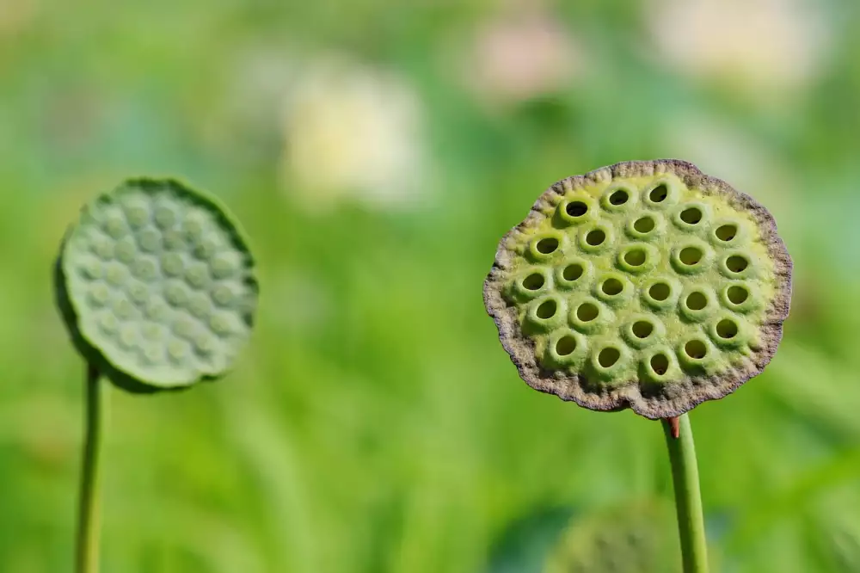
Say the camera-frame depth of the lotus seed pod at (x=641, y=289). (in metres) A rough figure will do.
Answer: 0.57 metres
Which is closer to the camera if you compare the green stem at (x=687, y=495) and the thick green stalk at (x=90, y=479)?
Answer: the green stem
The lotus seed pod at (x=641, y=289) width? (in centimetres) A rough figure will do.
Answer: 11 centimetres
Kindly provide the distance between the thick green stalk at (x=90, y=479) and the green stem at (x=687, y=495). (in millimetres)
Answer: 242 millimetres
